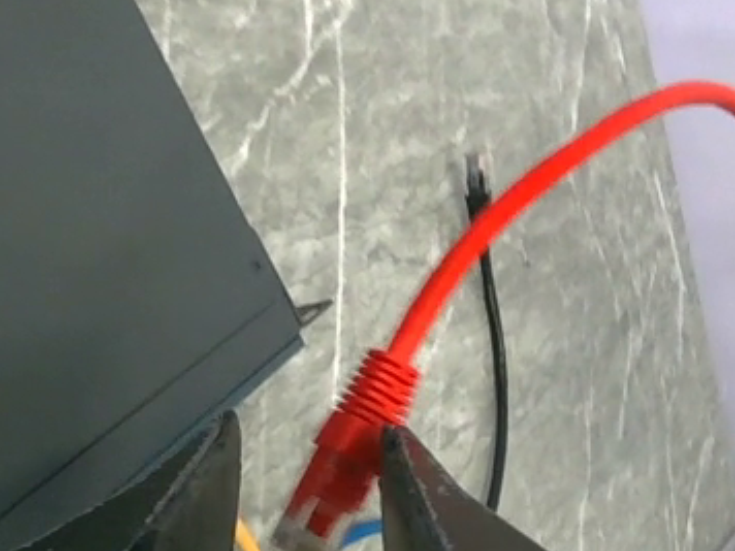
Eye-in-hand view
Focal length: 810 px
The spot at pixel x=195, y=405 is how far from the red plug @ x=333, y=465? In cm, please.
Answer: 11
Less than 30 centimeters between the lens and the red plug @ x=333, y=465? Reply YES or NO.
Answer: YES
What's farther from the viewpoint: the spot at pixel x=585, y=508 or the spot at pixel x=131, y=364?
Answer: spot at pixel x=585, y=508
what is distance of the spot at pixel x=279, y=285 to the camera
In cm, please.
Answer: 29
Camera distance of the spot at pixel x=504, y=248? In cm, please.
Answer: 48
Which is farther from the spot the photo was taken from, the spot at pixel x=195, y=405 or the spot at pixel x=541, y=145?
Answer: spot at pixel x=541, y=145
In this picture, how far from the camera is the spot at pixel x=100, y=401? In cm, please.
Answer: 23
